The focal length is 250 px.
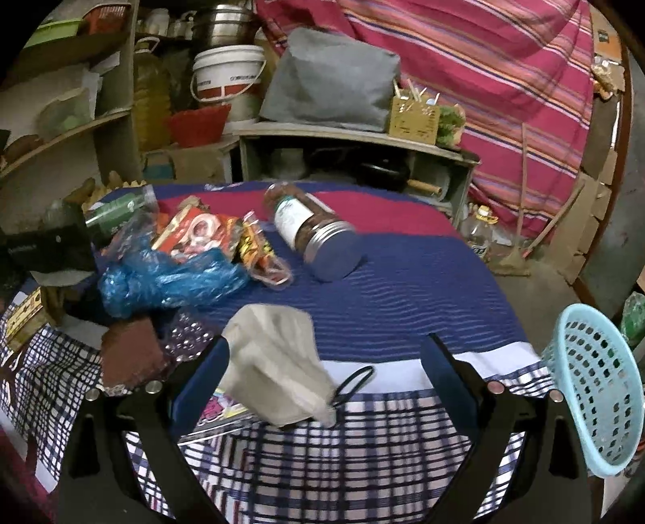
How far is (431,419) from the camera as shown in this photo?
0.429ft

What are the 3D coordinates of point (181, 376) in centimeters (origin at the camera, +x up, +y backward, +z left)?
(-4.0, -7.2, 5.1)

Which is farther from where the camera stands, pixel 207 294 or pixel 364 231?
pixel 364 231

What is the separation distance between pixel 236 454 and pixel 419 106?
838 mm

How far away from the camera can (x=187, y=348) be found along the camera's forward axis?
15.8 cm

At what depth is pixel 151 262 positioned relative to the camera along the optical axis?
0.177 m

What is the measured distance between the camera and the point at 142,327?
154 mm

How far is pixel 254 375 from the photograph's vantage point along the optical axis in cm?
12.8

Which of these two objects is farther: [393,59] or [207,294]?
[393,59]

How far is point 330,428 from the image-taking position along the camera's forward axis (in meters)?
0.130

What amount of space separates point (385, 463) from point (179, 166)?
32.17 inches

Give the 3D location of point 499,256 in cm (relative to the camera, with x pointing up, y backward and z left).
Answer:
(4.8, -111.0, -95.7)

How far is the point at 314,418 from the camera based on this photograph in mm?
124

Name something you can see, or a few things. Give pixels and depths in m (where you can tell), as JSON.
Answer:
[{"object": "light-blue basket", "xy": [596, 387]}, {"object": "crumpled beige face mask", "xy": [278, 362], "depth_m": 0.138}]

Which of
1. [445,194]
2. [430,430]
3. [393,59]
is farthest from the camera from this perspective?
[445,194]

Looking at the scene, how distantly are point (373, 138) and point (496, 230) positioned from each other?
3.148ft

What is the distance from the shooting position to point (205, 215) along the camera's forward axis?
26.1cm

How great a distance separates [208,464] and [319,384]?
0.091 metres
